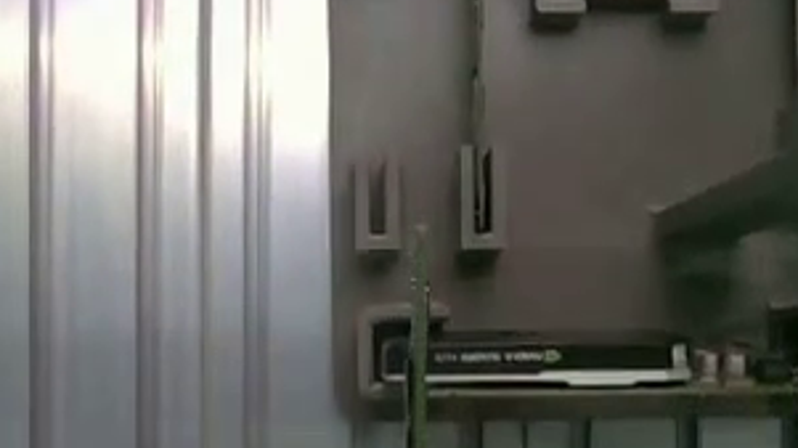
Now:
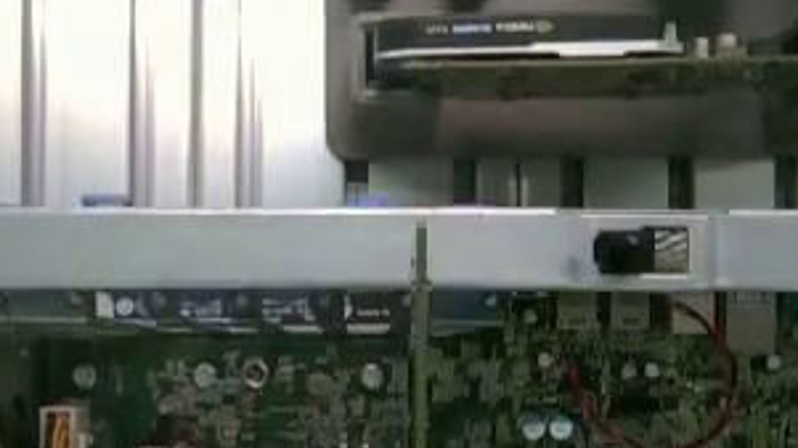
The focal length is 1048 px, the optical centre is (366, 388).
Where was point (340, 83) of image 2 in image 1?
[347, 353]
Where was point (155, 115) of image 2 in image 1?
[162, 377]
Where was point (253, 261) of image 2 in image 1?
out of view
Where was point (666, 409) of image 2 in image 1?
out of view
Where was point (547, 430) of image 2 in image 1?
out of view
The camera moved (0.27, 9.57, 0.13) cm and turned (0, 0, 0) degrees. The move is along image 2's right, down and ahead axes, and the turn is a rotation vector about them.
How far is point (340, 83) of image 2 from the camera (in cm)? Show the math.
Match in image 1: (347, 353)
Lens distortion: small
Corrected for the turn = (347, 353) rotated by (0, 0, 0) degrees = (347, 353)
Parallax in y = 353 - 83 = 270 px
Pixels from centre = 353 - 388 = -35 px
Depth = (focal length × move down - pixels from centre × move ahead) / parallax = (1048 × 9.57 - (-35) × 0.13) / 270 = (10029.36 - (-4.55)) / 270 = 10033.91 / 270 = 37.2 cm
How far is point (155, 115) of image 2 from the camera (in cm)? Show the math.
Match in image 1: (162, 377)
Lens distortion: small
Corrected for the turn = (162, 377) rotated by (0, 0, 0) degrees = (162, 377)
Parallax in y = 377 - 115 = 262 px
Pixels from centre = 377 - 388 = -11 px
Depth = (focal length × move down - pixels from centre × move ahead) / parallax = (1048 × 9.57 - (-11) × 0.13) / 262 = (10029.36 - (-1.43)) / 262 = 10030.79 / 262 = 38.3 cm
